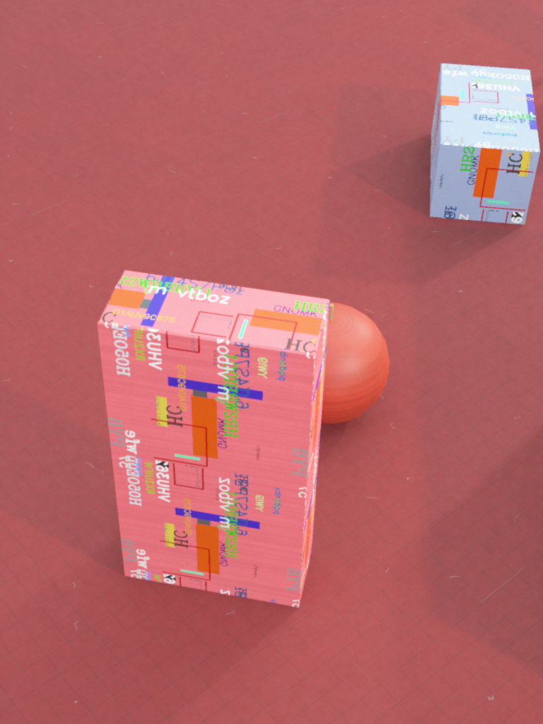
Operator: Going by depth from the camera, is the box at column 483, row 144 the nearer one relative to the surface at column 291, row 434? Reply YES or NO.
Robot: NO
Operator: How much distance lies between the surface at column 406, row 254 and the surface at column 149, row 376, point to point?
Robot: The direct distance between the surface at column 406, row 254 and the surface at column 149, row 376 works out to 35.6 cm.
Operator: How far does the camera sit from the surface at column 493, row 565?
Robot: The surface at column 493, row 565 appears at a camera distance of 57.0 cm.
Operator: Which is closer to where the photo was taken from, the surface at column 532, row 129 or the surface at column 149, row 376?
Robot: Weighing the surface at column 532, row 129 against the surface at column 149, row 376 for camera distance, the nearer is the surface at column 149, row 376.
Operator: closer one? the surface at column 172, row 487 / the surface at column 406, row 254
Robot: From the camera's viewpoint, the closer of the surface at column 172, row 487 and the surface at column 406, row 254 is the surface at column 172, row 487.
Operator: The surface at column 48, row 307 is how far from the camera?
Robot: The camera is separated from the surface at column 48, row 307 by 72.1 cm.
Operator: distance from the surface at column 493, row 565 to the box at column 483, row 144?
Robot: As the crow flies, the surface at column 493, row 565 to the box at column 483, row 144 is 32.7 cm.
